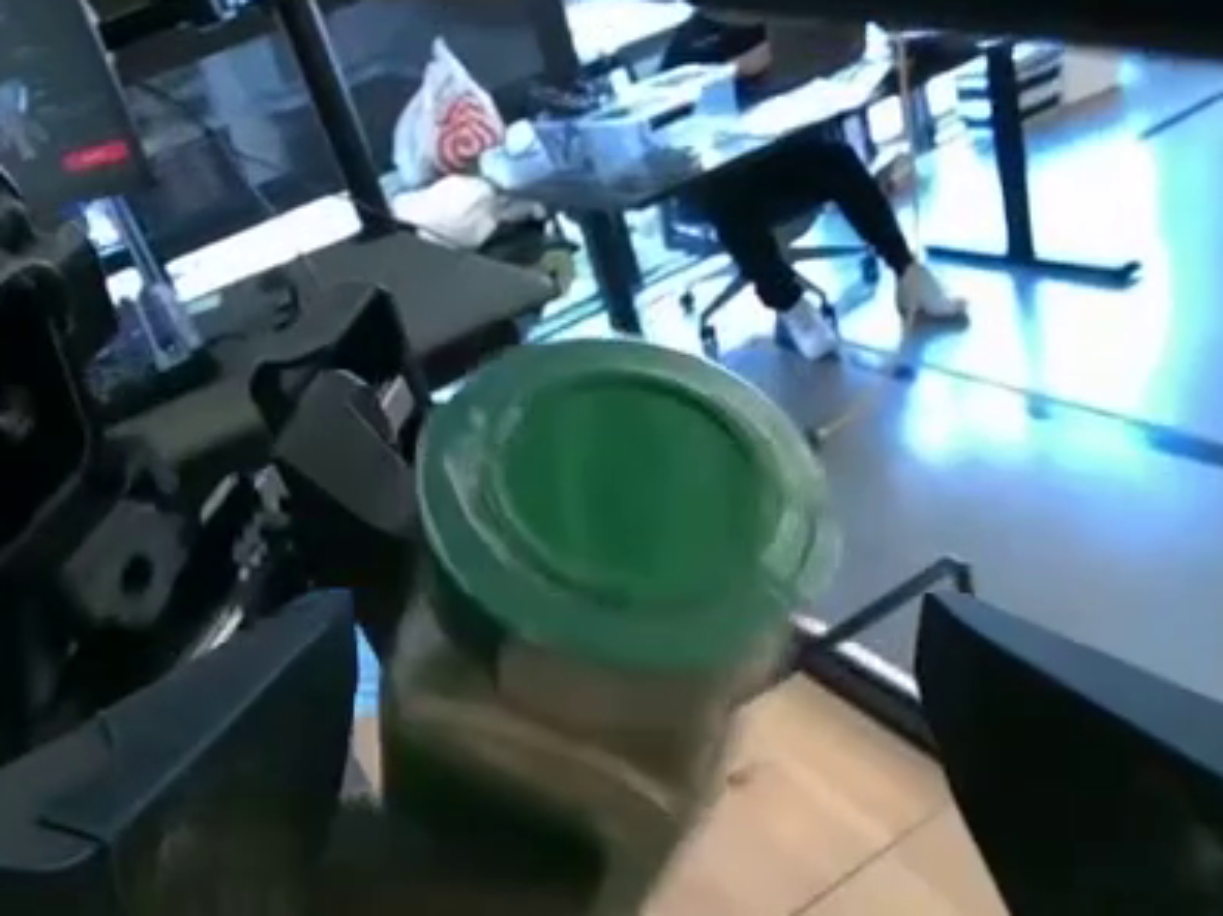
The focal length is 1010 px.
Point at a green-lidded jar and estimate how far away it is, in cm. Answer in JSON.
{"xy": [622, 482], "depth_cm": 10.9}
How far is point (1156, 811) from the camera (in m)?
0.070
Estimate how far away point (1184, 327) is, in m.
2.496
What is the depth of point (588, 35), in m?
2.516
